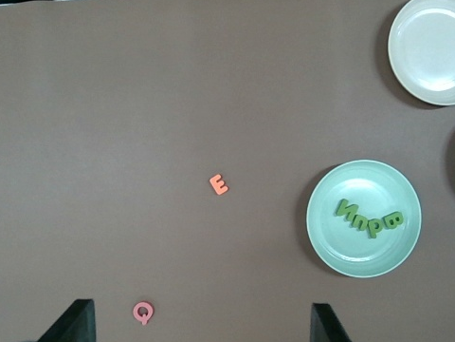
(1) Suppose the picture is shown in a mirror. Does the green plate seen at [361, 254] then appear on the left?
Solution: yes
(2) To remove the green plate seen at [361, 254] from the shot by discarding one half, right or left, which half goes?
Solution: right
